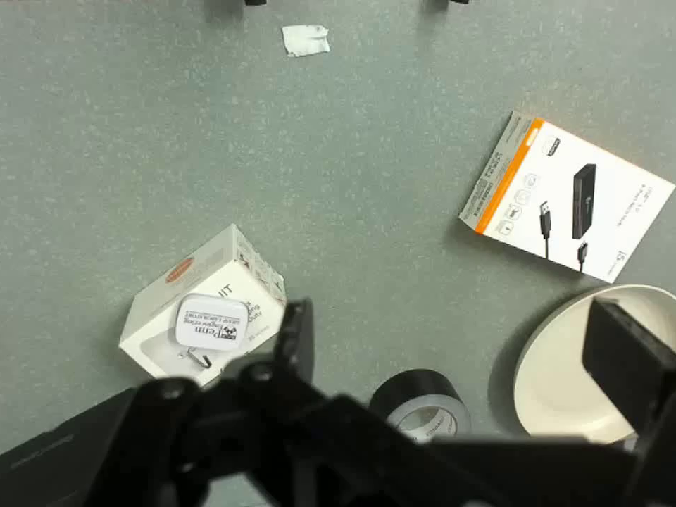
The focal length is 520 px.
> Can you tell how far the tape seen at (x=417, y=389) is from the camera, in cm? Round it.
61 cm or so.
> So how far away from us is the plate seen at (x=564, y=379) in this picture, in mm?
Close to 691 mm.
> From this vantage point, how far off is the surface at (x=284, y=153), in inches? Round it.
Around 20 in.
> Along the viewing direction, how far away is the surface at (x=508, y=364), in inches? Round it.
26 in or so.
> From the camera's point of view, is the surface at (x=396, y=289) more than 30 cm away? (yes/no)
Yes
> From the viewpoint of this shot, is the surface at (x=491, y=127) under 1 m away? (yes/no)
Yes
